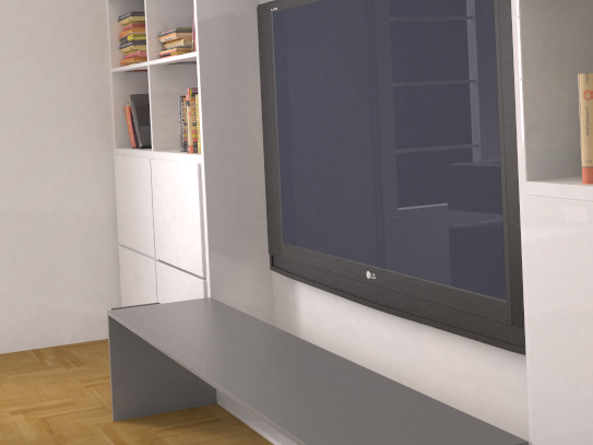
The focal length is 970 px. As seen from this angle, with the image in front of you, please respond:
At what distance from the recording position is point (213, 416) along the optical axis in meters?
3.89

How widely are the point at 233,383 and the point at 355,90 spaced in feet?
3.43

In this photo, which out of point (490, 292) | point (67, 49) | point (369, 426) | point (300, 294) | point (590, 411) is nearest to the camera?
point (590, 411)

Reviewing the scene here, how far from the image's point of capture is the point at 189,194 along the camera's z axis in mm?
4098

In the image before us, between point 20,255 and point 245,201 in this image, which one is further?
point 20,255

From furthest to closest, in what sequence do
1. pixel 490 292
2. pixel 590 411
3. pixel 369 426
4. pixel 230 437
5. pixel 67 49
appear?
pixel 67 49
pixel 230 437
pixel 490 292
pixel 369 426
pixel 590 411

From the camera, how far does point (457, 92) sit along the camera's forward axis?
2.69 meters

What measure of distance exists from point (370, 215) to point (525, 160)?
107cm

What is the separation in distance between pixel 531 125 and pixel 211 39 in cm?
203

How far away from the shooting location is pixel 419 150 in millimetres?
2881

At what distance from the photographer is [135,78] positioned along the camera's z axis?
16.9 feet

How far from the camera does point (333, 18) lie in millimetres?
3266

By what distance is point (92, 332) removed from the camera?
519 centimetres

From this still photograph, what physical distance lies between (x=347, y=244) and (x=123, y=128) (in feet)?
7.22

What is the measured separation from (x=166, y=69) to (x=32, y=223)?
3.77ft

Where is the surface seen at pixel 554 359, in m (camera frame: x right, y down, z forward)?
(0.54, 0.28, 2.11)

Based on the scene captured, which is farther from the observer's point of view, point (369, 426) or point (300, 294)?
point (300, 294)

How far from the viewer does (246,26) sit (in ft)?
13.0

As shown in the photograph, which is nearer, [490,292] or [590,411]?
[590,411]

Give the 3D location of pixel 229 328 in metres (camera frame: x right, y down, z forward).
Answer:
(-0.24, 0.37, 3.45)

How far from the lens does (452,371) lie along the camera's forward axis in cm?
300

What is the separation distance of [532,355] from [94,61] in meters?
3.48

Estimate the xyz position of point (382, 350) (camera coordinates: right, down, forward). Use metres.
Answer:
(0.29, 0.43, 3.36)
